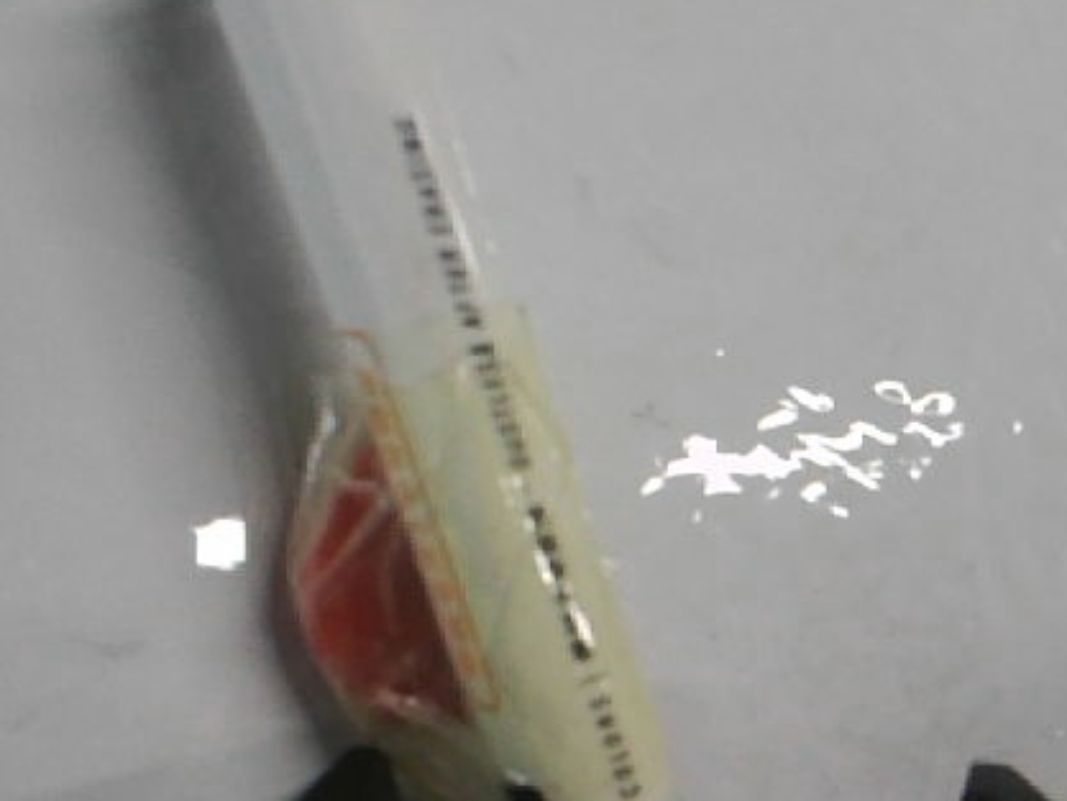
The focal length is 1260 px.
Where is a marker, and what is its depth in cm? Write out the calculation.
Position in the image: (446, 385)
Endpoints: (415, 561), (582, 505)
Size in the image = √((582 − 415)² + (561 − 505)²) = 176 px
Actual size ≈ 1.6 cm
Distance from the camera = focal length × actual size / size in the image = 1260 × 1.6 / 176 = 11.5 cm
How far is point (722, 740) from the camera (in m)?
0.155
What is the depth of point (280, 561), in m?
0.127
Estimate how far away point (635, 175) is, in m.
0.145
